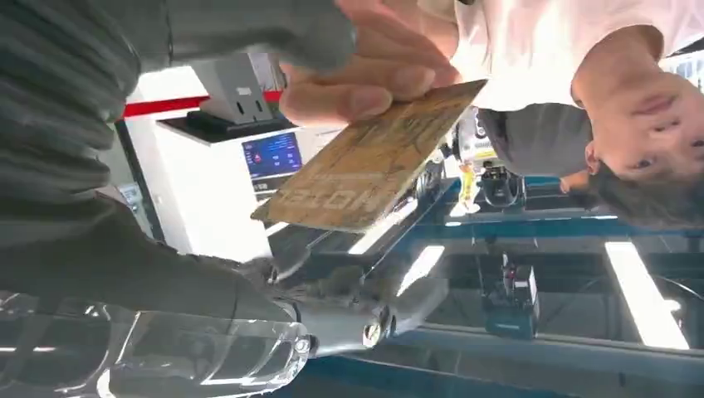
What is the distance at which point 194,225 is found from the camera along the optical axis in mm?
3172

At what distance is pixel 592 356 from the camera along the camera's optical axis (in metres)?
2.024

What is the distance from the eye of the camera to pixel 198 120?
132.1 centimetres

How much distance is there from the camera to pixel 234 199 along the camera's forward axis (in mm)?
3453

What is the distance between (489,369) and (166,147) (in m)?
2.997

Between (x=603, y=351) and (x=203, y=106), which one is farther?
(x=603, y=351)

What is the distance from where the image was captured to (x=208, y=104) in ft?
4.439

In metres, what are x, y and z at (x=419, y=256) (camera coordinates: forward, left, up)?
(3.670, -0.681, -0.558)

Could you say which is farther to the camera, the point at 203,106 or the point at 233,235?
the point at 233,235

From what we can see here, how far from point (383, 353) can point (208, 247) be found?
5.922ft

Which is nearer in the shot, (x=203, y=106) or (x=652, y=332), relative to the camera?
(x=203, y=106)

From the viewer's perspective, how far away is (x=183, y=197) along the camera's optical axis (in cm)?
310.5

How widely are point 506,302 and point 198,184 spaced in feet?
8.672

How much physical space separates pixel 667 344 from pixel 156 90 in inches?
150.58

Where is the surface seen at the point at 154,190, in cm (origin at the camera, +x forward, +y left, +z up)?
(321.9, 178.7, 10.6)

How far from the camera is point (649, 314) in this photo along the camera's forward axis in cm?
199.0

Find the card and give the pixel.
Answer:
[374,162]

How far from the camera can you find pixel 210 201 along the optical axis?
328.3 centimetres
